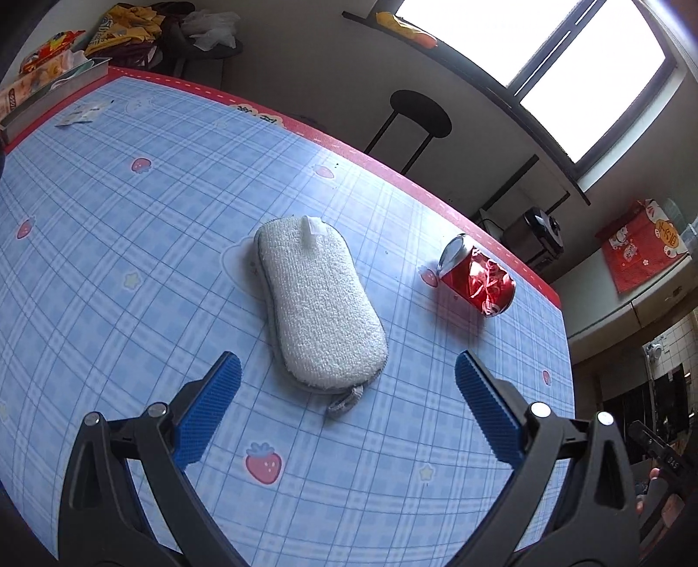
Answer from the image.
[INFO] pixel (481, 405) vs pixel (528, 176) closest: pixel (481, 405)
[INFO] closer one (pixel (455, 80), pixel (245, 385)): pixel (245, 385)
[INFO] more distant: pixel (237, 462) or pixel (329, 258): pixel (329, 258)
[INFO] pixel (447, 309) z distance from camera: 11.4 inches
